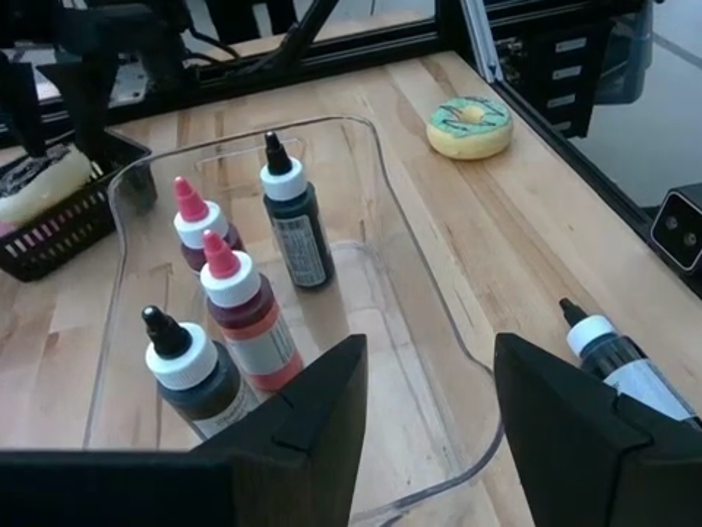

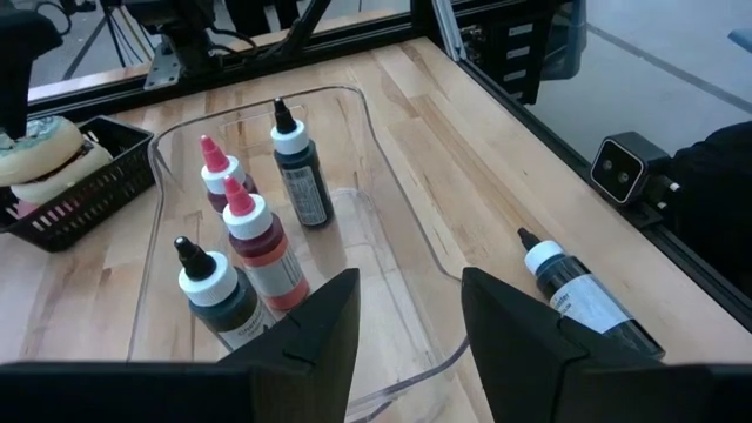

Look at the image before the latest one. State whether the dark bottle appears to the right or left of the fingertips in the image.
right
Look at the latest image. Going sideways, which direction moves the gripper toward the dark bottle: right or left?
left
